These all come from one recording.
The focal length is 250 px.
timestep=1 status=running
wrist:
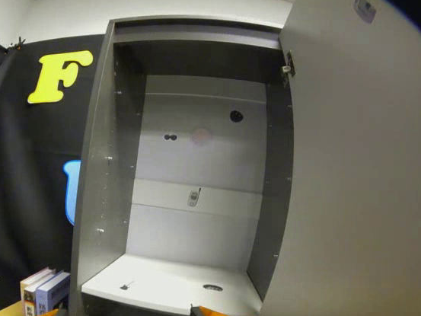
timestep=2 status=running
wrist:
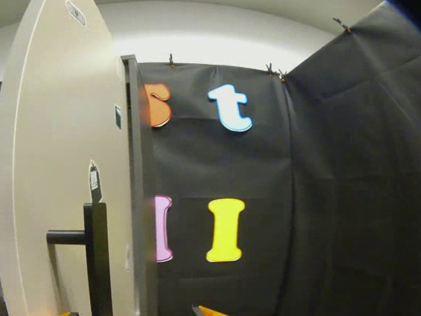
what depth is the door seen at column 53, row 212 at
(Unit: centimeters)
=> 13.9 cm.
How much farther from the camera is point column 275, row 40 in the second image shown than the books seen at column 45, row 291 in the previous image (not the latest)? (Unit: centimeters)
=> 104.0 cm.
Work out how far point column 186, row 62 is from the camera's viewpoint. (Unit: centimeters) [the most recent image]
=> 118.2 cm.
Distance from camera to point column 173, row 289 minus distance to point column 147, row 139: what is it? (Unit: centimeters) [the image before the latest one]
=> -25.5 cm.
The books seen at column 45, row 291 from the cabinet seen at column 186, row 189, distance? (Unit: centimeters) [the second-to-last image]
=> 45.8 cm.
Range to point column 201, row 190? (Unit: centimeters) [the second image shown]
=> 99.5 cm.
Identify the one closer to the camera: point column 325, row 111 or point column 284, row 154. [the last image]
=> Point column 325, row 111.
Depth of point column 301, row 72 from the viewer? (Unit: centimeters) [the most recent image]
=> 111.1 cm.
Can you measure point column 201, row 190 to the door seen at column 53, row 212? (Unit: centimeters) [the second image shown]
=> 86.7 cm.
